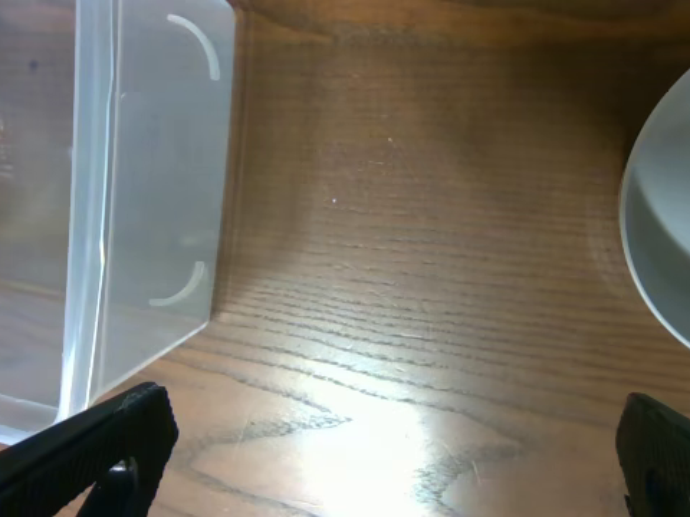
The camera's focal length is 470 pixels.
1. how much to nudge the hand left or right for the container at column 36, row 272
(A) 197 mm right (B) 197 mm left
(B) 197 mm left
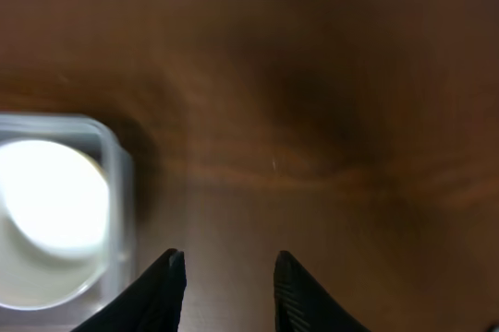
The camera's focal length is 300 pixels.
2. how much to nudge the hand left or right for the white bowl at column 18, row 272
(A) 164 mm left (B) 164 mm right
(A) 164 mm left
